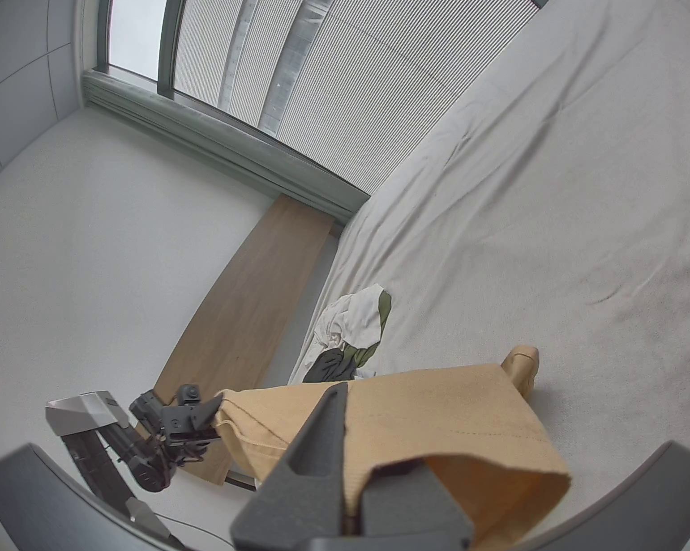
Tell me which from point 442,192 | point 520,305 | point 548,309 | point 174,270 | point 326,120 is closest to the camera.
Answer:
point 548,309

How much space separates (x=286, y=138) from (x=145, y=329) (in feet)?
4.173

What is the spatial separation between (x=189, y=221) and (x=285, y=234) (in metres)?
0.555

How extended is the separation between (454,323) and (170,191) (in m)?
1.562

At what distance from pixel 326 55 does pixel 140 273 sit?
1376mm

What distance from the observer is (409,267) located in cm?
50.5

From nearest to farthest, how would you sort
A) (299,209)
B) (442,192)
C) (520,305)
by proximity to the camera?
1. (520,305)
2. (442,192)
3. (299,209)

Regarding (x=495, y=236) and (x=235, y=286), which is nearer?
(x=495, y=236)

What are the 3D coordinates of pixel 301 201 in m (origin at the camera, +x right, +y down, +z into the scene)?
(-0.280, -0.468, 1.414)

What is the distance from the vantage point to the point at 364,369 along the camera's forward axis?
469 mm

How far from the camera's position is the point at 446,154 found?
1.958ft

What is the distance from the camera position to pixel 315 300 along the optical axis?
1.223m

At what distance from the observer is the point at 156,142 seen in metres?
1.201

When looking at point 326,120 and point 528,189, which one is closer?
point 528,189

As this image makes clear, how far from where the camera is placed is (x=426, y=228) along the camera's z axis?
50.5cm

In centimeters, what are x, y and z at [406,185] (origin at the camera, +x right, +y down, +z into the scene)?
(22.4, -32.4, 78.9)

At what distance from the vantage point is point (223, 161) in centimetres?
127.1

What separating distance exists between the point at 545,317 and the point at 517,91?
1.758 ft

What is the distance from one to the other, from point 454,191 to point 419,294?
24.3 centimetres

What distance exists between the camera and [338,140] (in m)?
1.183

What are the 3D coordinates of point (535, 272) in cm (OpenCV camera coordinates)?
(22.0, -0.2, 22.1)

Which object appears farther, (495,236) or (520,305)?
(495,236)

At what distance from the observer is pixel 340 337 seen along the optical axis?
0.599 metres
